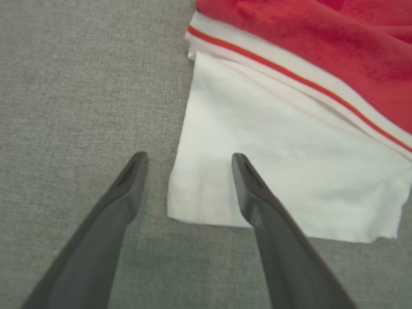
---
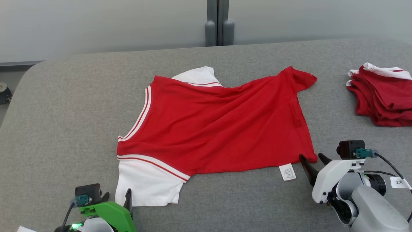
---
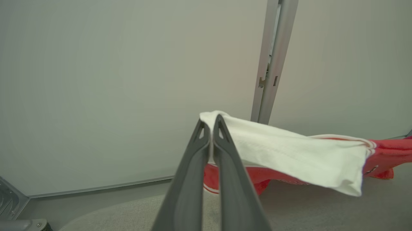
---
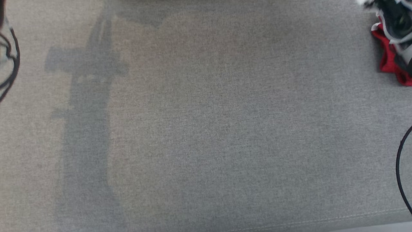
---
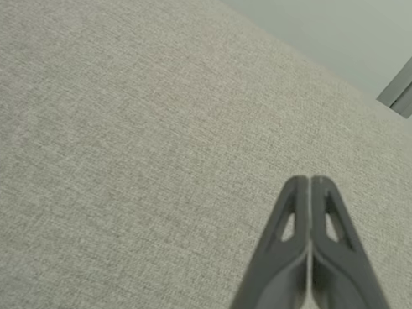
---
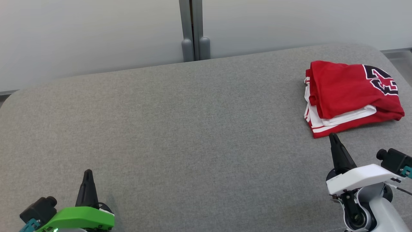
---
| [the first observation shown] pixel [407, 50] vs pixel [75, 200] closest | pixel [75, 200] |
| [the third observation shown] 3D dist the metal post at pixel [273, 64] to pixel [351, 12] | 10 inches |
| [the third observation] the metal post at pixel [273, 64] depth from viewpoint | 19 inches |
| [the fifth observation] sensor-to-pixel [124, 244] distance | 8 inches |
